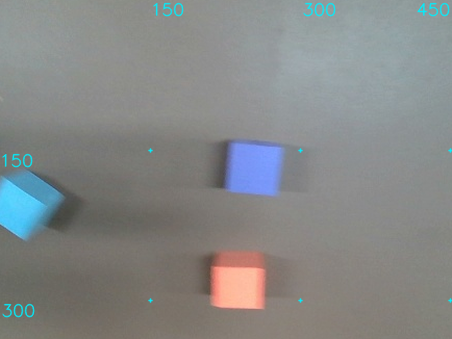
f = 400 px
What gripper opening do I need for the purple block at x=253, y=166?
6.7 centimeters
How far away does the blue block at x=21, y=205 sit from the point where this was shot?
52.4 centimeters
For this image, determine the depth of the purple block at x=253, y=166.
48.7 centimeters
